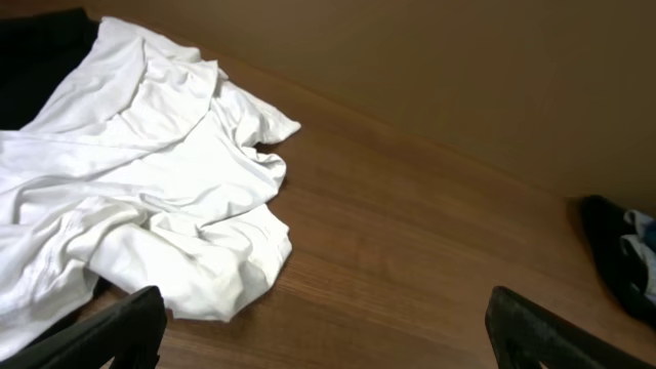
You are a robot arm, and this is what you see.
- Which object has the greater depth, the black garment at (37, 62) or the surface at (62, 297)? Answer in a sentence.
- Comparing the black garment at (37, 62) with the surface at (62, 297), the object at greater depth is the black garment at (37, 62).
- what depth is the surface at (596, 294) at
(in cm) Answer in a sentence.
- Seen from the camera, the surface at (596, 294) lies at a depth of 49.3 cm.
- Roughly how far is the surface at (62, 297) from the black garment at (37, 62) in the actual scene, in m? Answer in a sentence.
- A string stretched from the surface at (62, 297) to the black garment at (37, 62) would measure 0.333 m.
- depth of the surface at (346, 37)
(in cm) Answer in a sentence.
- The surface at (346, 37) lies at roughly 51.3 cm from the camera.
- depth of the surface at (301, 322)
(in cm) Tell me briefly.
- The depth of the surface at (301, 322) is 30.7 cm.
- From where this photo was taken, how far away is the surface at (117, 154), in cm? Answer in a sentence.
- The distance from the camera to the surface at (117, 154) is 35.4 cm.
